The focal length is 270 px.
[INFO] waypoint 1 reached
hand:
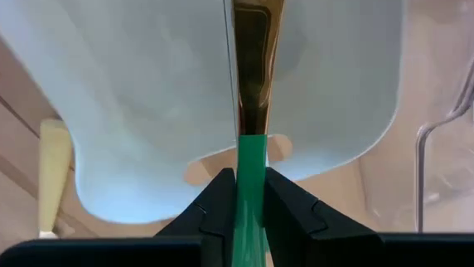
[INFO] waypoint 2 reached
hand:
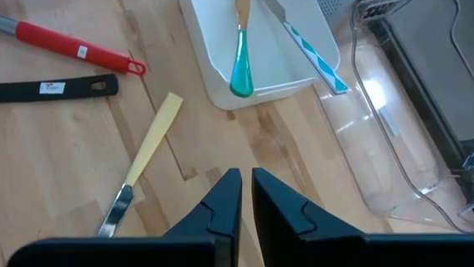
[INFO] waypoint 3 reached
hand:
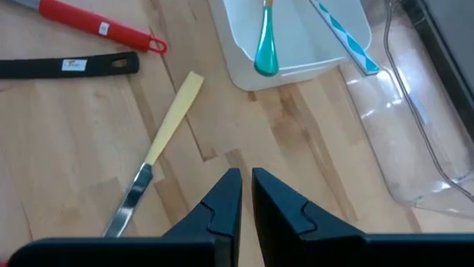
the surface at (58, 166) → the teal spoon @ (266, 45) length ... 231 mm
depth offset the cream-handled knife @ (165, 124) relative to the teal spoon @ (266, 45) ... 38 mm
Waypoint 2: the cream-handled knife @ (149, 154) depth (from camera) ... 283 mm
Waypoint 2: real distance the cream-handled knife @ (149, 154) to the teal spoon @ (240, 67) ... 132 mm
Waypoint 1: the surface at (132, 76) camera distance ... 162 mm
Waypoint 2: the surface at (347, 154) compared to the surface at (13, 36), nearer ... The surface at (13, 36)
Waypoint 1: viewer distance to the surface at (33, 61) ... 108 mm
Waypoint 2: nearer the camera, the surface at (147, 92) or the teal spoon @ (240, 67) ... The teal spoon @ (240, 67)
